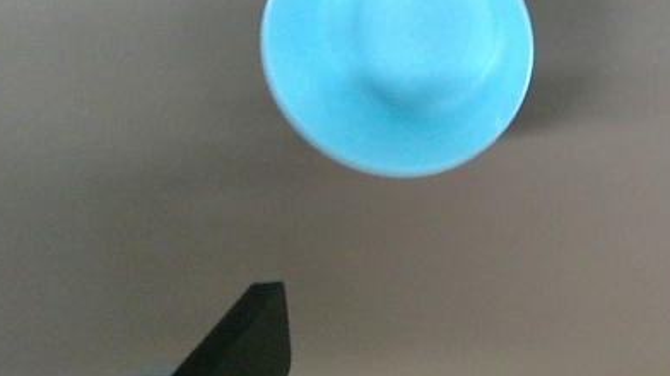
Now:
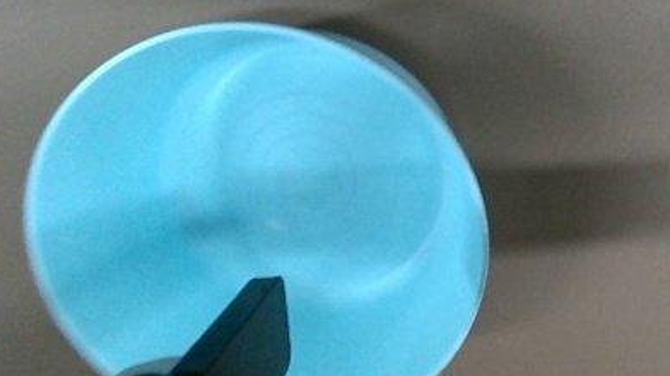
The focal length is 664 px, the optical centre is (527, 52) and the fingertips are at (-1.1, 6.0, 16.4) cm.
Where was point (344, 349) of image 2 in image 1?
[438, 134]
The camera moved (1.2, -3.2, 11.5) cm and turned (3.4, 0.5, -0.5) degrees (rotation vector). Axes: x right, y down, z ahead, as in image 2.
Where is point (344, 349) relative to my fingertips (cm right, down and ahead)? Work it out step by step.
Match in image 1: (438, 134)
Lens distortion: small
Without the rotation = (438, 134) rotated by (-3.4, -0.5, 0.5) degrees = (430, 174)
Parallax in y = 174 - 349 = -175 px
Pixels from centre = 174 - 52 = 122 px
Depth = (focal length × move down - pixels from centre × move ahead) / parallax = (664 × (-3.2) - 122 × 11.5) / (-175) = (-2124.8 - 1403) / (-175) = -3527.8 / (-175) = 20.2 cm
Right of the camera = (x - centre x) × depth / focal length = (344 - 527) × 20.2 / 664 = -5.6 cm
Down from the camera = (y - centre y) × depth / focal length = (349 - 52) × 20.2 / 664 = 9.0 cm
Offset = (right, down, depth) - fingertips = (-5.6, 9.0, 20.2) - (-1.1, 6.0, 16.4) = (-4.5, 3.0, 3.8) cm
If I closed now, would that point be between the fingertips? no
